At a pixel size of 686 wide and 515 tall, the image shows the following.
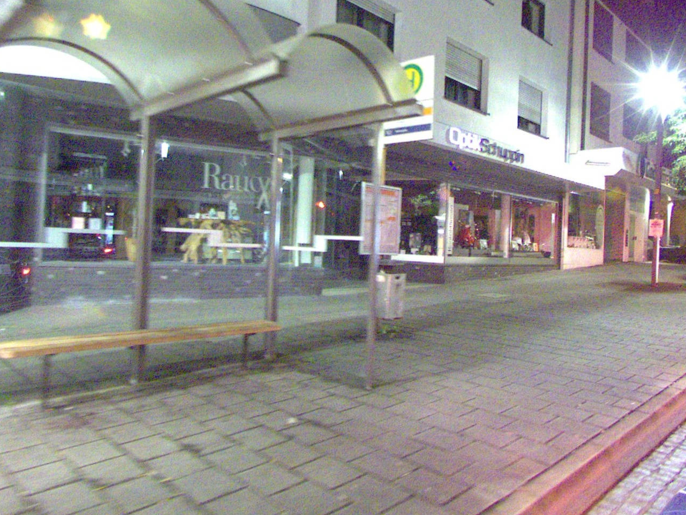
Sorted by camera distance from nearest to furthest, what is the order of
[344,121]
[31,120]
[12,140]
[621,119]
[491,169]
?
[344,121] → [12,140] → [31,120] → [491,169] → [621,119]

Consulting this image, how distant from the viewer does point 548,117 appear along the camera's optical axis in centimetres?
1803

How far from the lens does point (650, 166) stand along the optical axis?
66.1 ft

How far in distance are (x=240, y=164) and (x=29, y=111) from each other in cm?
801

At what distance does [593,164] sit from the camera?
1876 cm

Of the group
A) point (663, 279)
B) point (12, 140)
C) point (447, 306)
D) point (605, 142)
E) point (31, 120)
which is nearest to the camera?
point (12, 140)

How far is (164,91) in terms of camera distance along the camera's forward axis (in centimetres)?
424

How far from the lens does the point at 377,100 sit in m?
4.52

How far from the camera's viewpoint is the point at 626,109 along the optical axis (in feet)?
73.7

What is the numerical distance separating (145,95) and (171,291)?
5065 mm

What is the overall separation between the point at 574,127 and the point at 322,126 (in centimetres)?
1644

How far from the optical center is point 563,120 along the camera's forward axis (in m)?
18.7

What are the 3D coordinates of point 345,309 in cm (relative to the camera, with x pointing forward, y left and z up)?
(869, -1, -80)

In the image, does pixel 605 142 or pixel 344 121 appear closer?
pixel 344 121

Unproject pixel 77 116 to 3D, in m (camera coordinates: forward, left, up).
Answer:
(7.90, 4.22, 2.16)

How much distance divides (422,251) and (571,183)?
317 inches

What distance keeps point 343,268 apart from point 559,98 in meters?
9.62

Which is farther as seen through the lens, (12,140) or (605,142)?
(605,142)

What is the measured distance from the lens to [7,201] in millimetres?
6980

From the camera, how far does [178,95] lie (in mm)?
4019

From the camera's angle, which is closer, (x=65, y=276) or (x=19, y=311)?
(x=19, y=311)

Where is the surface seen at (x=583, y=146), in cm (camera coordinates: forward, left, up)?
(1930, -811, 370)

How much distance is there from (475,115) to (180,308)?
9.71 metres
